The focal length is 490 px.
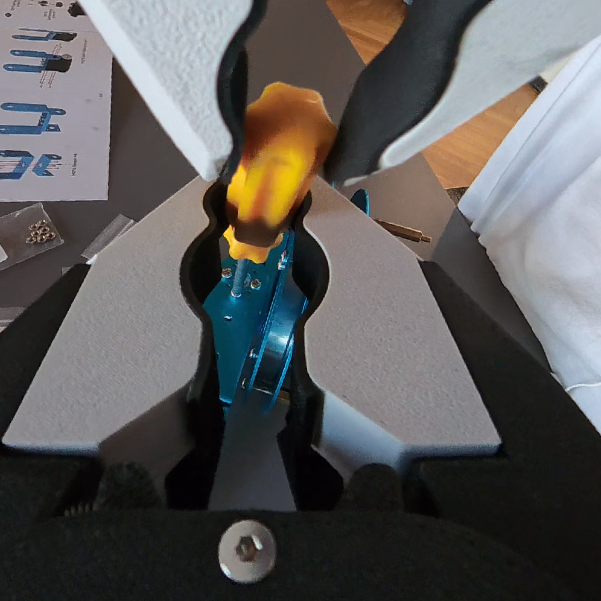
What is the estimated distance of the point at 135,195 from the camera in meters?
0.332

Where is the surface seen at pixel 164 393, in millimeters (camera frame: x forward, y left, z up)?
(72, 20, -13)

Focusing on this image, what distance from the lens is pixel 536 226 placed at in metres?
0.326

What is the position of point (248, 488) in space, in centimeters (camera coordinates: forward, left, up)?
(26.4, 2.7, -9.0)

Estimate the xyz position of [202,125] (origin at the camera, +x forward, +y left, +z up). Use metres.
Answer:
(0.063, 0.014, 0.024)

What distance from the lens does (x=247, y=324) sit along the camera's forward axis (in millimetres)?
218

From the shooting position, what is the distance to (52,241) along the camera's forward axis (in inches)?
11.79

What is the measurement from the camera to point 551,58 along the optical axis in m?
0.055

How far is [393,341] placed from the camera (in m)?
0.082

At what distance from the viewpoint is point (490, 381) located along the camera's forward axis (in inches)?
3.06

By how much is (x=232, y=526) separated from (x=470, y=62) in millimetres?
59

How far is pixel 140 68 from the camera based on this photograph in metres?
0.055

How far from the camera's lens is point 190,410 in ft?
0.243
